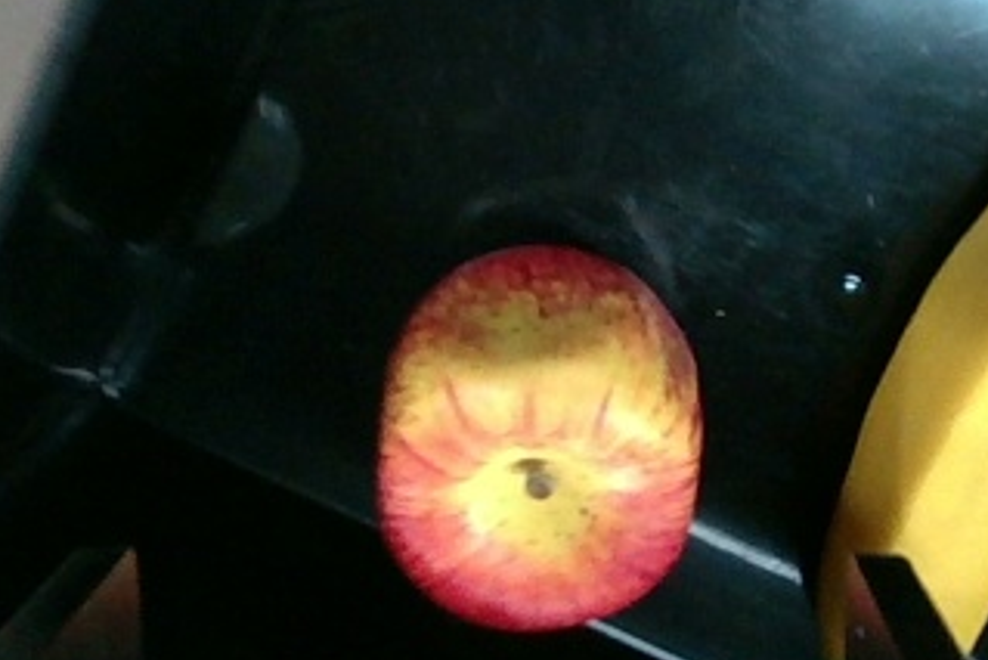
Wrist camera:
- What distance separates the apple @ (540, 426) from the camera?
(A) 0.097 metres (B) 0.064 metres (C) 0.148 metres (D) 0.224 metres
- (D) 0.224 metres
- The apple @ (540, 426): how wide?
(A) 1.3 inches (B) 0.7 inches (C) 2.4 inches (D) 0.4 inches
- (C) 2.4 inches
